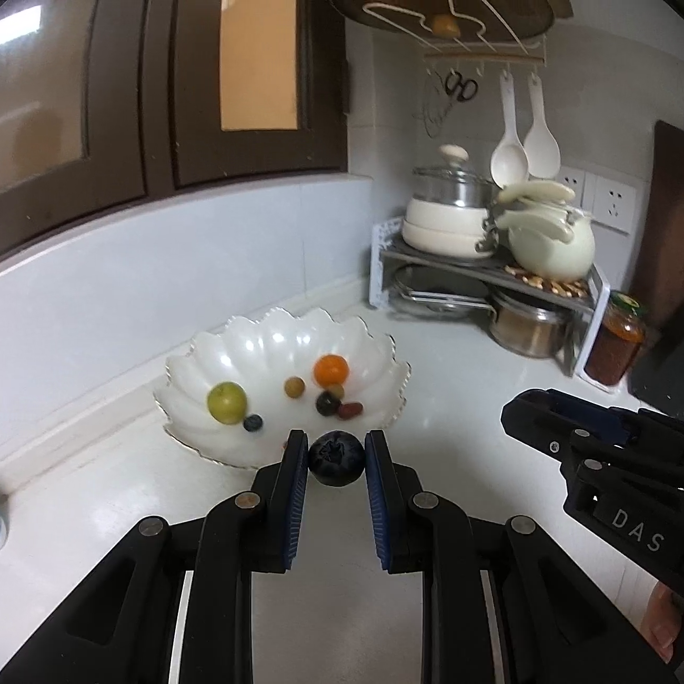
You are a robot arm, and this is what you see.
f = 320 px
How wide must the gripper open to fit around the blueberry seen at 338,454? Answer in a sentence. The span of the blueberry seen at 338,454 from edge to edge is 2.1 centimetres.
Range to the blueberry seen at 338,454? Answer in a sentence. The estimated depth of the blueberry seen at 338,454 from the camera is 11.1 centimetres.
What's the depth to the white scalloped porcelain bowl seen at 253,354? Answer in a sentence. From where the picture was taken, the white scalloped porcelain bowl seen at 253,354 is about 44.9 centimetres away.
